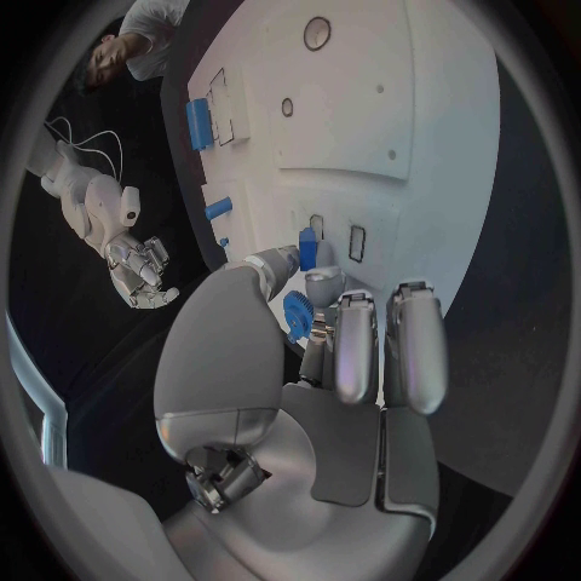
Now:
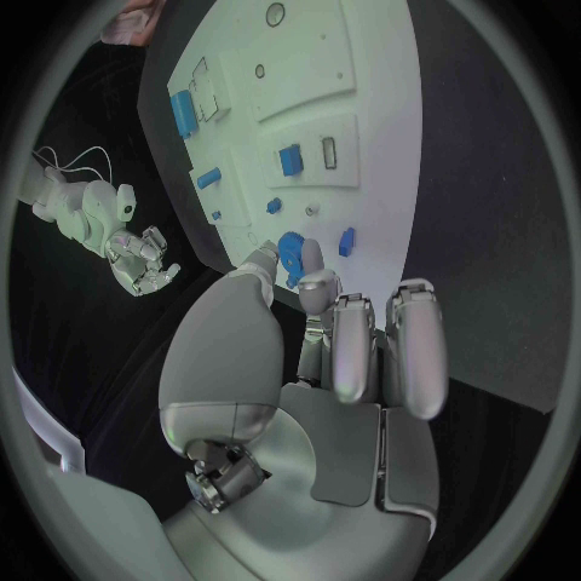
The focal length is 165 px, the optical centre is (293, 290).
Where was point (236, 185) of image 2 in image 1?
[247, 225]
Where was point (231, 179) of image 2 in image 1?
[243, 217]
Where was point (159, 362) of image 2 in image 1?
[152, 353]
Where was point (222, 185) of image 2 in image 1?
[232, 217]
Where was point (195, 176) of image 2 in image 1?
[207, 194]
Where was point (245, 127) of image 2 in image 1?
[263, 167]
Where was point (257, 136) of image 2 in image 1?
[275, 183]
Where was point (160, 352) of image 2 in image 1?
[154, 343]
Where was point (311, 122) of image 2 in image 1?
[342, 199]
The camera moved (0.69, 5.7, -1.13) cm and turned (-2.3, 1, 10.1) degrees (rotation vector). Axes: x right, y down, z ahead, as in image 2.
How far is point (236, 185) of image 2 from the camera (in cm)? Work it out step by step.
In image 1: (247, 225)
Lens distortion: too large to triangulate
Estimated depth ≈ 21.5 cm
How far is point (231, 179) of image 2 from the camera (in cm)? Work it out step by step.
In image 1: (243, 217)
Lens distortion: too large to triangulate
Estimated depth ≈ 20.8 cm
